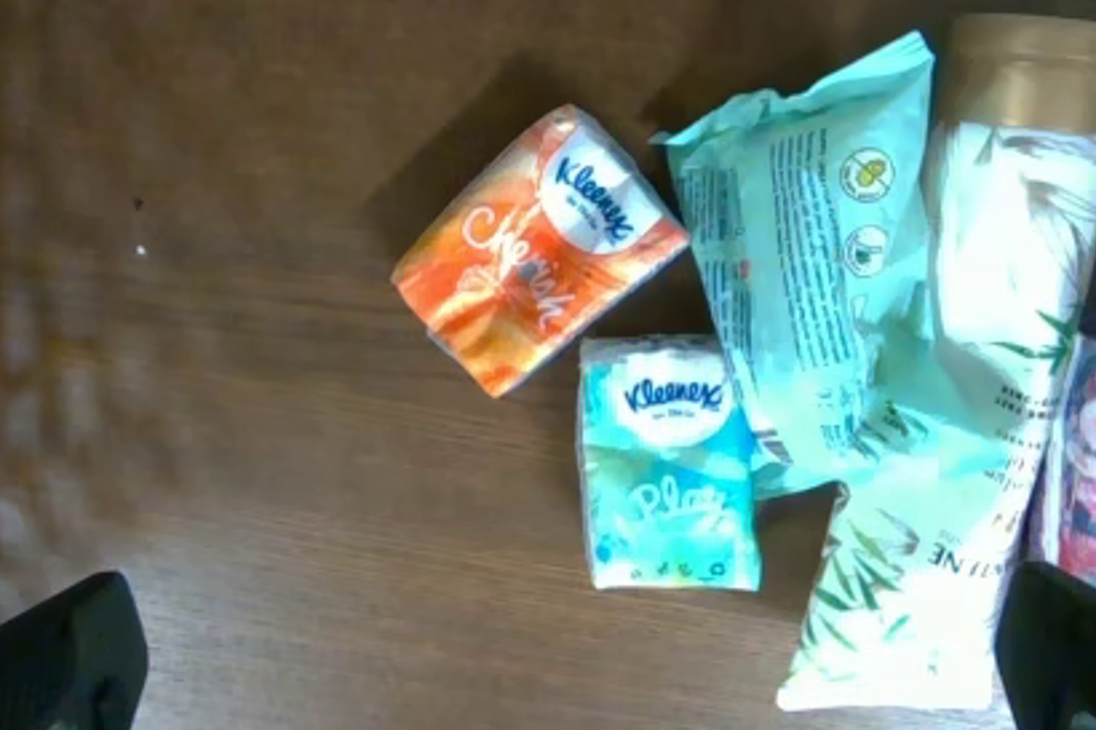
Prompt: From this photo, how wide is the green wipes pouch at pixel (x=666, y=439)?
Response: About 5.0 cm.

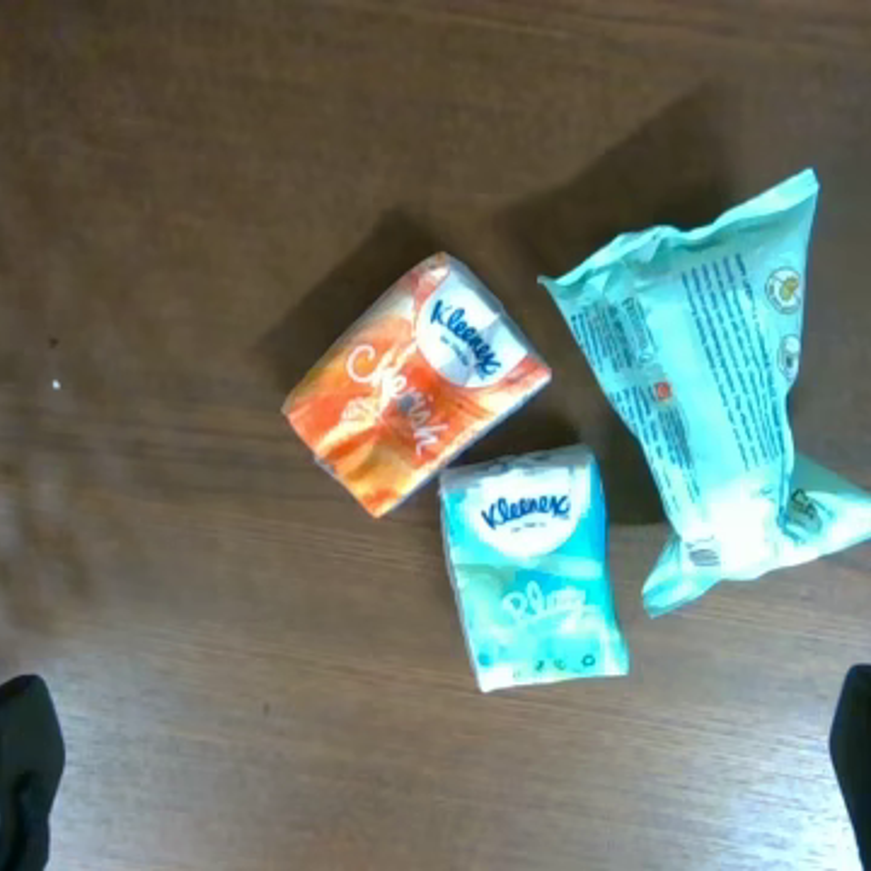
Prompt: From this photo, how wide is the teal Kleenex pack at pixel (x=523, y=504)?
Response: About 5.0 cm.

